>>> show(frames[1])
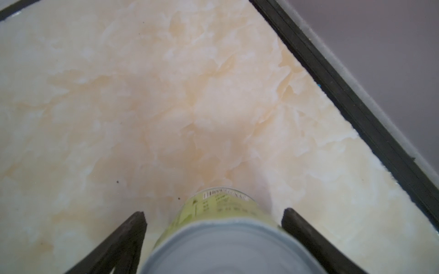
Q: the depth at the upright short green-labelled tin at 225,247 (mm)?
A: ~50 millimetres
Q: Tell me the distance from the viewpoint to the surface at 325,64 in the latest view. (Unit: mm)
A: ~177 millimetres
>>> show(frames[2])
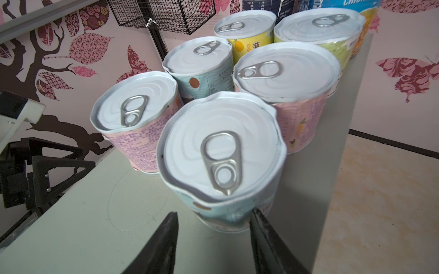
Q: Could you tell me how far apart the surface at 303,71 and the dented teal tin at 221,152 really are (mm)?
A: ~85 millimetres
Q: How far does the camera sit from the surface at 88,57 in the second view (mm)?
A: ~582 millimetres
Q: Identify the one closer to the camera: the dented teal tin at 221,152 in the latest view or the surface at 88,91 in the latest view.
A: The dented teal tin at 221,152 in the latest view
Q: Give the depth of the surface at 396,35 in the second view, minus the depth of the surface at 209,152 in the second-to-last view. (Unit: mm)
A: 249 millimetres
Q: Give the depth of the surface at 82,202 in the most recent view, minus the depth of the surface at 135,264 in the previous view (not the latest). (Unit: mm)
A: 67 millimetres
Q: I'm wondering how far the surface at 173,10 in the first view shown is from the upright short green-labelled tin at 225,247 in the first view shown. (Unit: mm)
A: ~164 millimetres
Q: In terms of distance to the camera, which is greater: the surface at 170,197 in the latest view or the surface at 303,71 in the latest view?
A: The surface at 170,197 in the latest view
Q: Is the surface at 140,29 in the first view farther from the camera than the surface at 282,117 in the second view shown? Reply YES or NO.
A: YES
